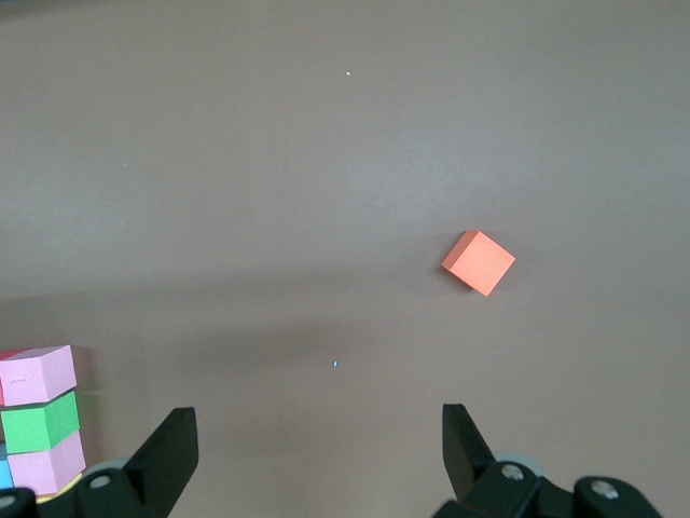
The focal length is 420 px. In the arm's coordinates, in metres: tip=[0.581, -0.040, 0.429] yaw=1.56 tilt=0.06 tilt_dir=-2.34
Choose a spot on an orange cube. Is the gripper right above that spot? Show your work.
Orange cube: pixel (478, 259)
Going straight down, the gripper lands at: (351, 280)
Offset right in the image ≈ 0.163 m
Offset up in the image ≈ 0.034 m
Image right, in the arm's axes = (cos(yaw), sin(yaw)) = (cos(1.56), sin(1.56)) = (0.011, 1.000)
Image up, in the arm's axes = (-sin(yaw), cos(yaw)) = (-1.000, 0.011)
Move = offset right · image right + offset up · image up = 0.163 · (0.011, 1.000) + 0.034 · (-1.000, 0.011) = (-0.032, 0.163) m
New position = tip + move = (0.581, -0.040) + (-0.032, 0.163) = (0.549, 0.123) m
Distance to move = √((-0.032)² + 0.163²) = 0.166 m
Lined up (within 0.02 m)? 0.166 ≥ 0.02, so no
